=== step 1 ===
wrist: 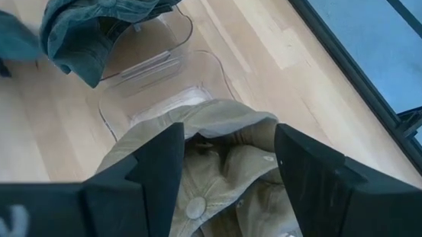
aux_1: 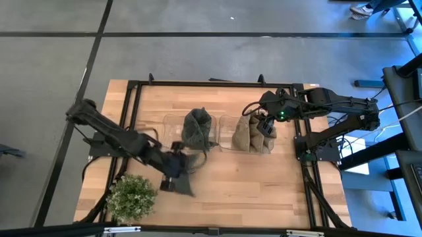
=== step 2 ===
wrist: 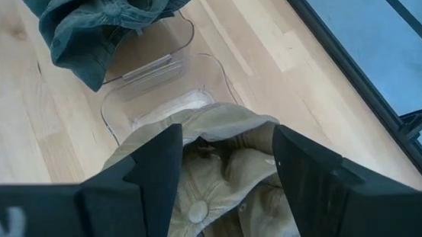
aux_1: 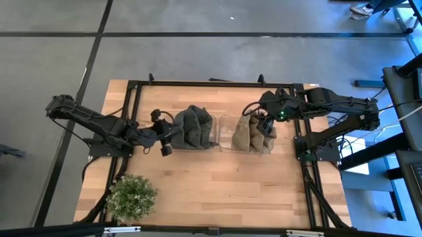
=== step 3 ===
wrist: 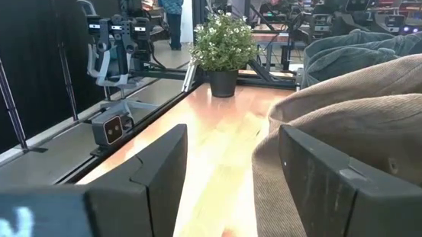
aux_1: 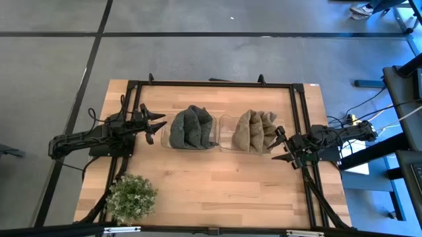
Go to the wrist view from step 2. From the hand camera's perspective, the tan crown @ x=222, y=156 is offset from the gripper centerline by 75 millimeters down.
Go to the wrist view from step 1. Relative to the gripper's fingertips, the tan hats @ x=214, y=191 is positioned 5 millimeters to the left, 71 millimeters down and 51 millimeters forward.
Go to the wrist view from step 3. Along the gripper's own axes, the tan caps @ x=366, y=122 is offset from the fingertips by 67 millimeters to the right, 3 millimeters up and 13 millimeters forward.
